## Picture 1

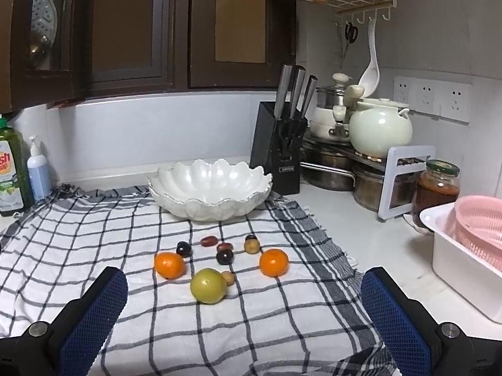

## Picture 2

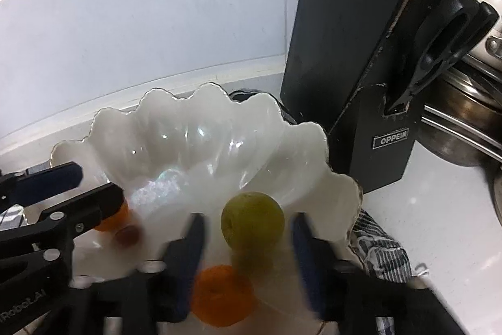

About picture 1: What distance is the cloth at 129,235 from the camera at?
52.3 centimeters
